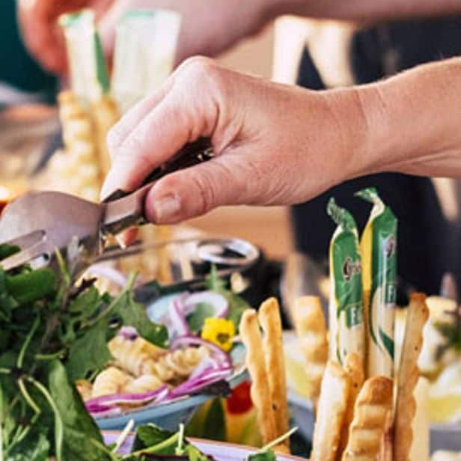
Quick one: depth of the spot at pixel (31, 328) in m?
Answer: roughly 1.26 meters
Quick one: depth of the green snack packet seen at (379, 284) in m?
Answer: roughly 1.44 meters
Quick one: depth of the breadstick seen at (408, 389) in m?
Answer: roughly 1.46 meters
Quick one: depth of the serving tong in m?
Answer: roughly 1.32 meters
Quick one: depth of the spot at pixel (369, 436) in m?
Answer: roughly 1.39 meters
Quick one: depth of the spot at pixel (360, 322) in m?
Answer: roughly 1.44 meters
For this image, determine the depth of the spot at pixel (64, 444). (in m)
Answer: roughly 1.26 meters
